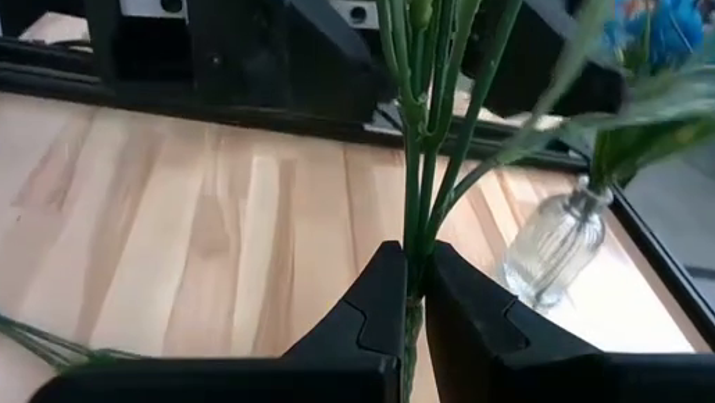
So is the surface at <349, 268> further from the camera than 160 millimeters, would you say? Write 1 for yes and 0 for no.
1
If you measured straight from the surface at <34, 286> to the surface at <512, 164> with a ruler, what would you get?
Somewhere around 52 centimeters.
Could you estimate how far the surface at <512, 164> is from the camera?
I'd estimate 59 centimeters.
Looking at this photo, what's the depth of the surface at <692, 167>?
266 centimeters, roughly.
